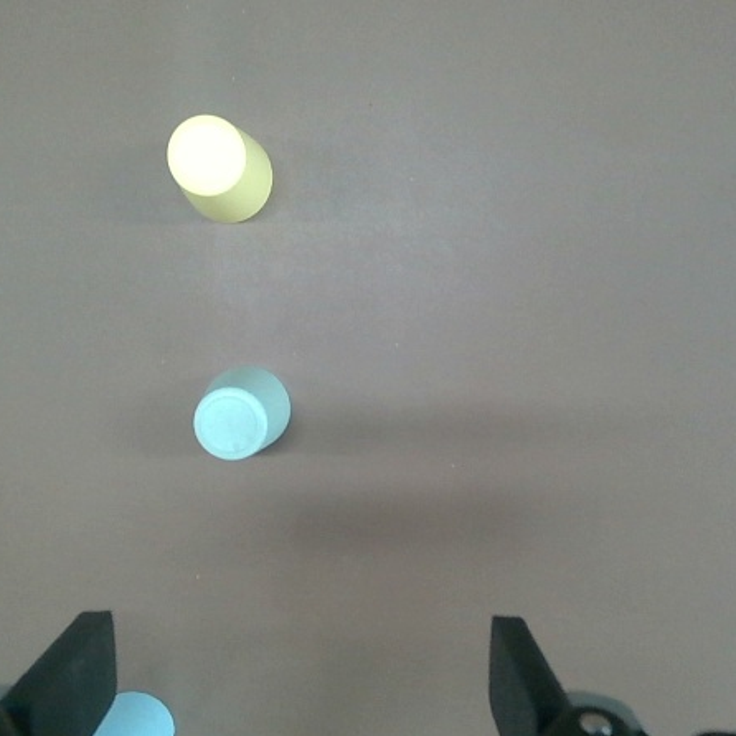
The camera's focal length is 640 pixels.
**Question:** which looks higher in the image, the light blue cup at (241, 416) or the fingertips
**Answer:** the light blue cup at (241, 416)

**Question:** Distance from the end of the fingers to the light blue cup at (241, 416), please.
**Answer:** 332 millimetres

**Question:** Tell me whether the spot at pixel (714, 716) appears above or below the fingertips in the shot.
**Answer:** below

